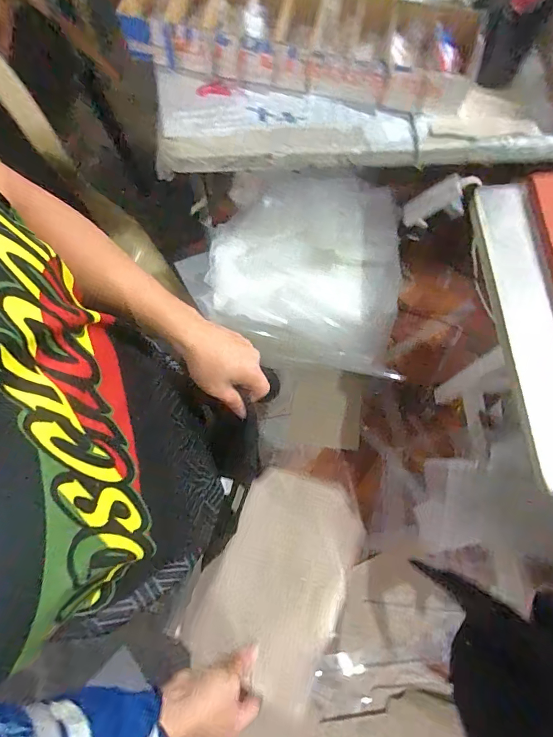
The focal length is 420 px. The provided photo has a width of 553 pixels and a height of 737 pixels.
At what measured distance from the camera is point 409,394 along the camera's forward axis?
1333 millimetres

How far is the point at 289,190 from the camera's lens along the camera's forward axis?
119.3 cm

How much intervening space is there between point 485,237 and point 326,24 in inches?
22.04

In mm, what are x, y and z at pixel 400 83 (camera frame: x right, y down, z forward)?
(214, -491, 725)

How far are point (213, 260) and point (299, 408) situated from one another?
55.6 centimetres

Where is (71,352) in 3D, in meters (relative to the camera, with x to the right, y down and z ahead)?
(-0.139, -0.011, 0.285)

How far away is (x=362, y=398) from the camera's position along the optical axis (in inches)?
54.03

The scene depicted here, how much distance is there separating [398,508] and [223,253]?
35.34 inches

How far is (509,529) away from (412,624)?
1.490ft

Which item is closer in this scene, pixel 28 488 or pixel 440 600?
pixel 28 488

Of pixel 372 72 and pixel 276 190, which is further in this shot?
pixel 276 190

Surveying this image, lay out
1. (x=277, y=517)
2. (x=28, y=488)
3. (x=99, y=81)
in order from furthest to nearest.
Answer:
(x=99, y=81), (x=277, y=517), (x=28, y=488)

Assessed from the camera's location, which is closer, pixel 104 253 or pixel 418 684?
pixel 104 253

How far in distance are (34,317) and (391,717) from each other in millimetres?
1364

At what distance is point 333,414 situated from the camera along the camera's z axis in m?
1.383

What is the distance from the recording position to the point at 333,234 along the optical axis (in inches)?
47.15

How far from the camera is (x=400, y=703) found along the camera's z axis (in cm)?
112.1

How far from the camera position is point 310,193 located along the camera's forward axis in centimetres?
118.9

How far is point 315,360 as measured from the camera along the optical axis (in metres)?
1.151

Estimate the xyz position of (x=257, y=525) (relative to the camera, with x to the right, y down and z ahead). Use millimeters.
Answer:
(-28, 229, 610)

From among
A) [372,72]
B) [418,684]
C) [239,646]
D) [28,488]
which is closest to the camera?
[28,488]

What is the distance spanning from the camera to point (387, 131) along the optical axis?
0.762 meters

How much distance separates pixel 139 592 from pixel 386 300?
96.4 centimetres
